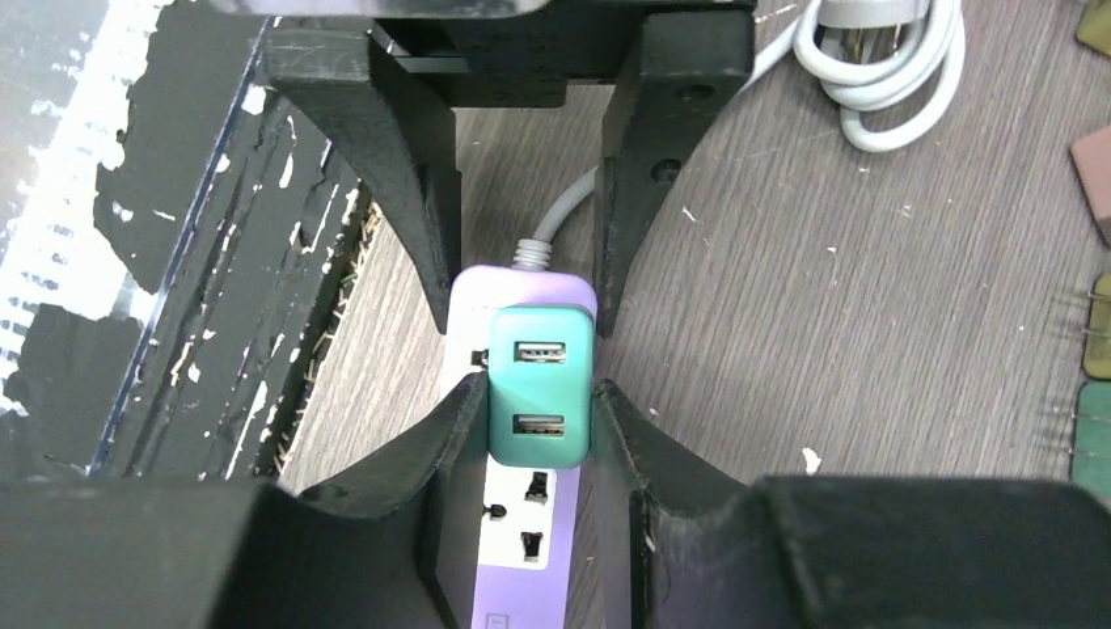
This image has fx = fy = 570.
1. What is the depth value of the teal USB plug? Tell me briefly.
Looking through the camera, the teal USB plug is about 13.8 cm away.
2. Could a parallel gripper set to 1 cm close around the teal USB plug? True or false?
false
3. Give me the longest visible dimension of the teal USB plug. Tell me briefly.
Measured end to end, the teal USB plug is approximately 3.9 cm.
